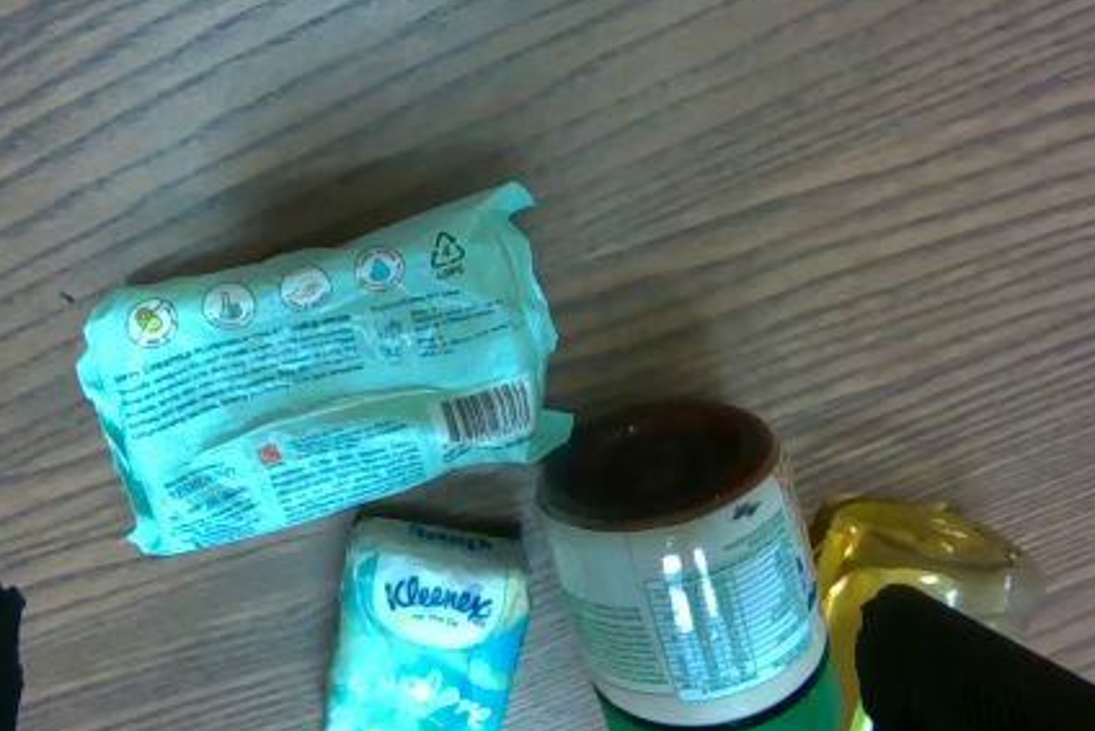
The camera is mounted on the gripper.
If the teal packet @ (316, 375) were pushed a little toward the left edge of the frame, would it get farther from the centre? yes
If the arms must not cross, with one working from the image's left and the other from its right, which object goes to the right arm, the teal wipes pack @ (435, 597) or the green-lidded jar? the green-lidded jar
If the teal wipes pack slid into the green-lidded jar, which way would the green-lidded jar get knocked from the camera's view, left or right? right
